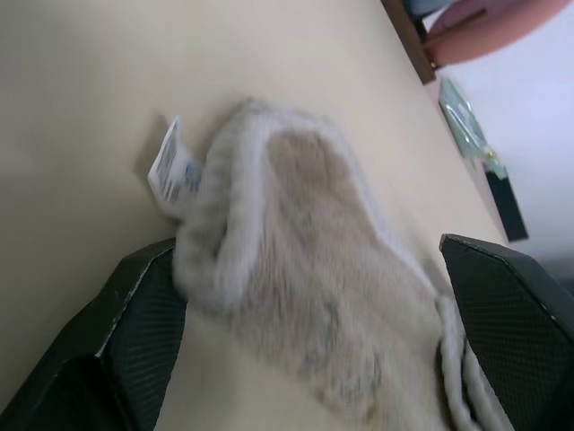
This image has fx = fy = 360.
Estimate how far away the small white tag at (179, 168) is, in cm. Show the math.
Actual size ~ 1.2 cm
Opposite edges: (155, 158), (200, 177)
Size in pixels = sqrt((200 - 155)**2 + (177 - 158)**2) = 49 px
Distance from the camera = focal length * actual size / size in pixels = 360 * 1.2 / 49 = 8.8 cm
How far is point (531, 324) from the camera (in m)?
0.064
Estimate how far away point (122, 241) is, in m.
0.078
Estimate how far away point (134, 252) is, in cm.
7.8
